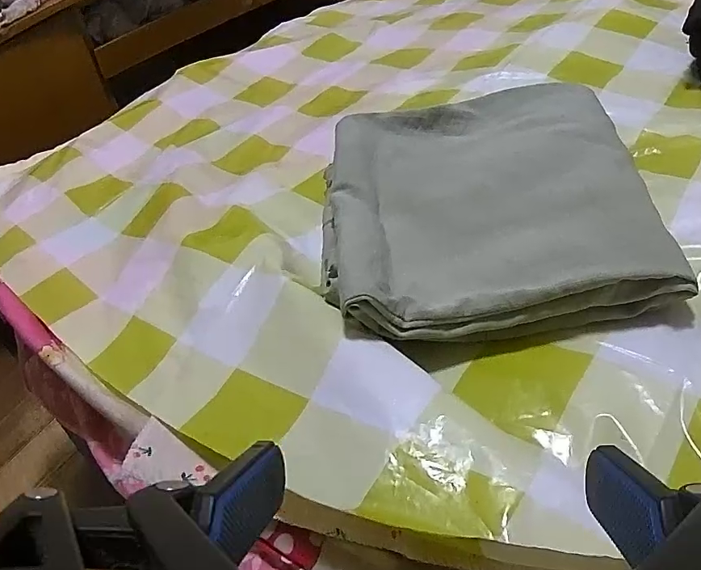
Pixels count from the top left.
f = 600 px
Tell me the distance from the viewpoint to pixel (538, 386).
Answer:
27.5 cm.
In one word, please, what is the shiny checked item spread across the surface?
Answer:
Tablecloth
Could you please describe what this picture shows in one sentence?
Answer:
A folded grey-green piece of fabric lies on a shiny green-and-white checked covering, with two black and blue gripper fingers reaching in from the bottom of the view.
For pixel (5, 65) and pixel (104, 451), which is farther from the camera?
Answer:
It's pixel (5, 65).
